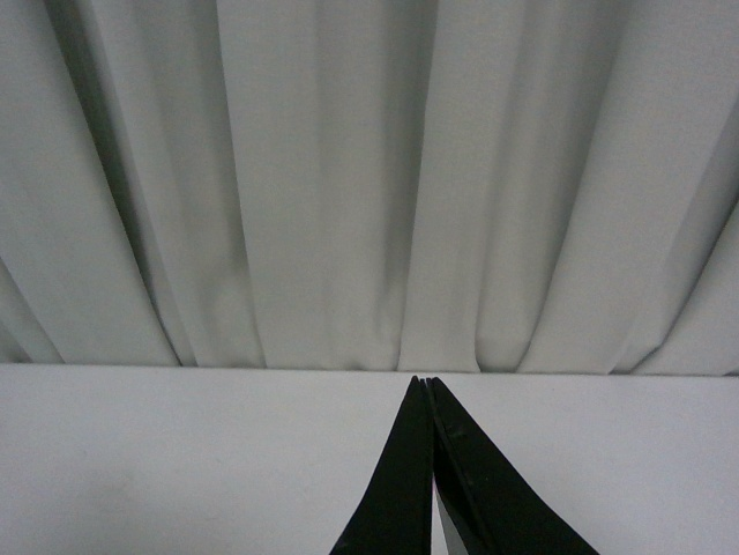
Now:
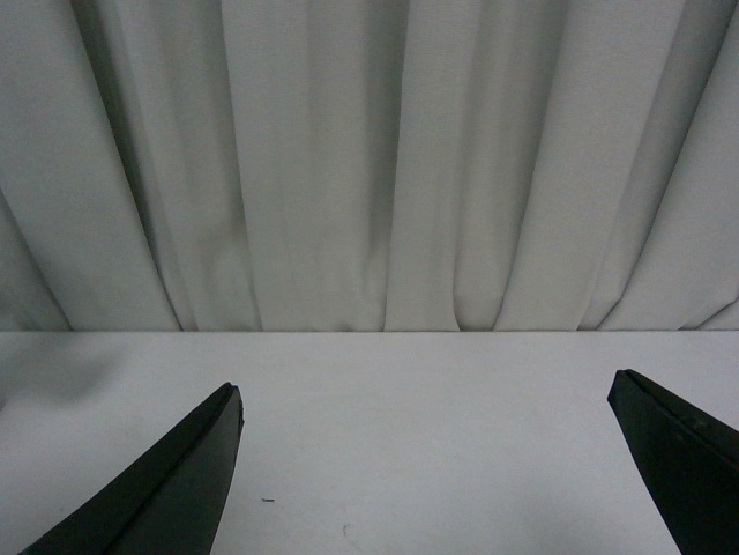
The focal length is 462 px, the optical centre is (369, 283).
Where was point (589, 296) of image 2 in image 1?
[626, 341]
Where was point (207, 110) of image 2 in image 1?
[204, 137]
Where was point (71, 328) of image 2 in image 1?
[62, 361]
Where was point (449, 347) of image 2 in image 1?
[469, 392]
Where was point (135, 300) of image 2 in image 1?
[128, 333]
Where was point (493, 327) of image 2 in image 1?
[517, 369]
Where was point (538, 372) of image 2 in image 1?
[568, 426]
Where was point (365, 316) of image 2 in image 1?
[378, 355]
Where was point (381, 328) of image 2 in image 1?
[395, 368]
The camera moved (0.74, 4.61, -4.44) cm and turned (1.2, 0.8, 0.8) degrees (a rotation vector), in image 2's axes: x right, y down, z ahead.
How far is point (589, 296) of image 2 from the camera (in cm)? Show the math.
Match in image 1: (626, 341)
Lens distortion: small
Without the rotation = (626, 341) rotated by (-1.2, -0.8, -0.8) degrees = (619, 347)
Shift in y = 347 - 296 = 51 px
Pixels from centre = 347 - 283 = 64 px
Depth = (focal length * move down - pixels from centre * move ahead) / shift = (462 * 4.61 - 64 * (-4.44)) / 51 = (2129.82 - (-284.16)) / 51 = 2413.98 / 51 = 47.3 cm
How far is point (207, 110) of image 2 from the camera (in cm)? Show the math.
Match in image 1: (204, 137)
Lens distortion: small
Without the rotation = (204, 137) rotated by (-1.2, -0.8, -0.8) degrees = (196, 149)
Shift in y = 149 - 110 = 39 px
Pixels from centre = 149 - 283 = -134 px
Depth = (focal length * move down - pixels from centre * move ahead) / shift = (462 * 4.61 - (-134) * (-4.44)) / 39 = (2129.82 - 594.96) / 39 = 1534.86 / 39 = 39.4 cm
